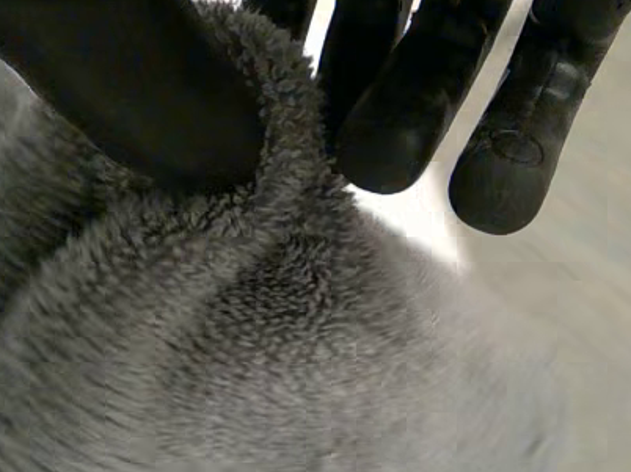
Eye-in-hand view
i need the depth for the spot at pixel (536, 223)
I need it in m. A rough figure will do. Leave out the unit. 0.71
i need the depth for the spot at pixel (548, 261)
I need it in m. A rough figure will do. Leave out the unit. 0.68
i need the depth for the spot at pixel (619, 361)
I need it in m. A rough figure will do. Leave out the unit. 0.60
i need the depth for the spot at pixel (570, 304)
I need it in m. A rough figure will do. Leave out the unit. 0.65
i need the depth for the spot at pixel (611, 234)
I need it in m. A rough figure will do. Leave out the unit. 0.65
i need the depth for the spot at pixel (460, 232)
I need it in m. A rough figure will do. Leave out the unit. 0.76
